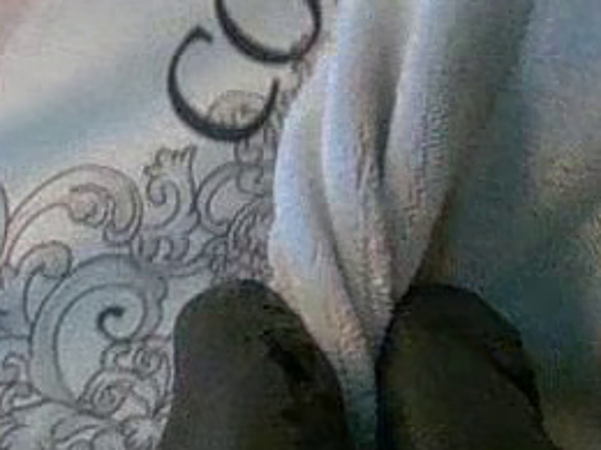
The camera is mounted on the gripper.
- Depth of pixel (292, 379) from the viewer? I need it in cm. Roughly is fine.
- The camera is 7 cm from pixel (292, 379).
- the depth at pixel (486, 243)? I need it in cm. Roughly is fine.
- 9 cm from the camera.
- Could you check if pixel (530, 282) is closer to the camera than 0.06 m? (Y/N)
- N
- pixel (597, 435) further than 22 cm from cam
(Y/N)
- N
